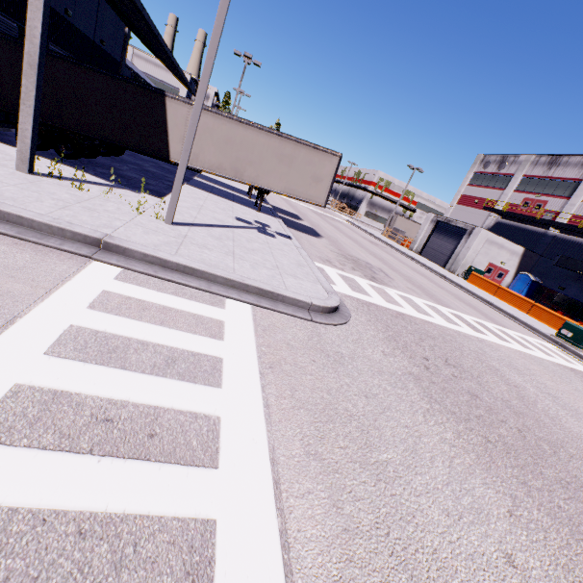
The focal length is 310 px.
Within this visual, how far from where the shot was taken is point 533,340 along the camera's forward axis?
51.1 feet

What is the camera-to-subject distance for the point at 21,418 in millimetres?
2478

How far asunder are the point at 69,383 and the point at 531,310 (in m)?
28.1

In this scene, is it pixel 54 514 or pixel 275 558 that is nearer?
pixel 54 514

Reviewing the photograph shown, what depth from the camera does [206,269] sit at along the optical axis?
6186 millimetres

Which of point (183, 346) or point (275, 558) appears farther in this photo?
point (183, 346)

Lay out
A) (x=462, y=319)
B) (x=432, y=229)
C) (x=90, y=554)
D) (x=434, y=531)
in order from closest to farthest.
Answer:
(x=90, y=554)
(x=434, y=531)
(x=462, y=319)
(x=432, y=229)

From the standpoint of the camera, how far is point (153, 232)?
7.07m

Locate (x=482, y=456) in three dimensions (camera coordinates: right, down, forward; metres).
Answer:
(2.83, 2.44, 4.55)

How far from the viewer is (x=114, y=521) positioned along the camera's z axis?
2.10 meters

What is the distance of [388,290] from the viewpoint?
42.0 feet

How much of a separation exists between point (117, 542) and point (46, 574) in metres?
0.37

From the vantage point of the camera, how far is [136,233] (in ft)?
21.6

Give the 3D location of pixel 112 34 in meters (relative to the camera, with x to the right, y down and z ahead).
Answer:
(-12.94, -18.54, 22.34)

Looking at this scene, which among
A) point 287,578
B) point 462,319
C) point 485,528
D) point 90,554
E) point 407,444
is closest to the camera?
point 90,554

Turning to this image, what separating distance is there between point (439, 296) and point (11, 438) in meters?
17.2

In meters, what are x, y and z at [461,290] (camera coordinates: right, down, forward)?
(12.72, -0.10, 23.17)

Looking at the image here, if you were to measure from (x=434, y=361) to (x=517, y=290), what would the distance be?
30372 mm

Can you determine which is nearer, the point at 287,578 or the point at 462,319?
the point at 287,578

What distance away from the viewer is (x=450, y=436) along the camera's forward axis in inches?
185

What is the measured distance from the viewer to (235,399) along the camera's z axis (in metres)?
3.62

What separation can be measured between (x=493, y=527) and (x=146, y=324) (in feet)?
15.9

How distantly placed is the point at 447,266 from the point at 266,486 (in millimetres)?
33602
